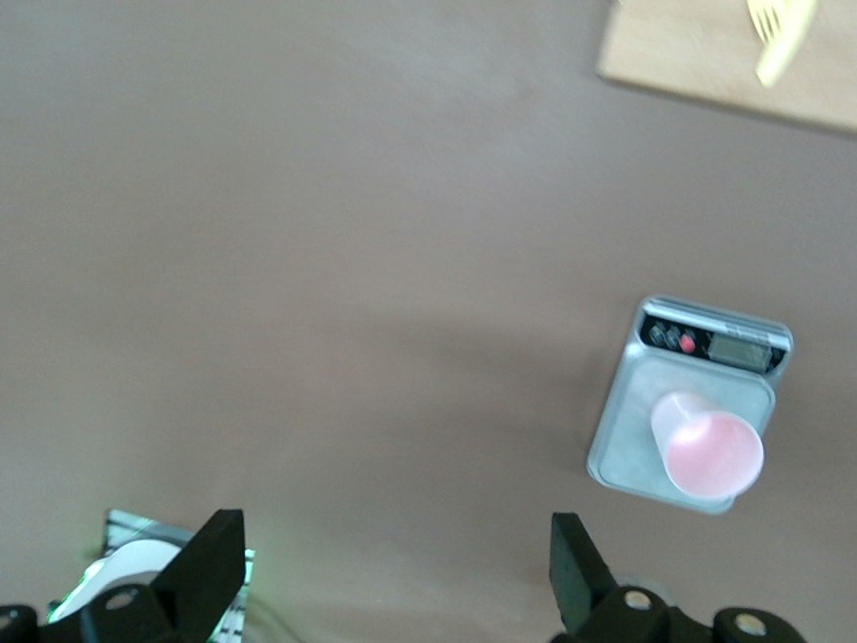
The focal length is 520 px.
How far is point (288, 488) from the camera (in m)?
0.609
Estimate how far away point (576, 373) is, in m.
0.534
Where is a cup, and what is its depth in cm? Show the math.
Location: (713, 454)
Edges: (679, 489), (723, 410)
Size in the image = sqrt((723 - 679)**2 + (489 - 410)**2) = 90 px
True size ~ 7.3 cm
Distance from the camera = focal length * true size / size in the image = 520 * 7.3 / 90 = 42.2 cm
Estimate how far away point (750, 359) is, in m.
0.491
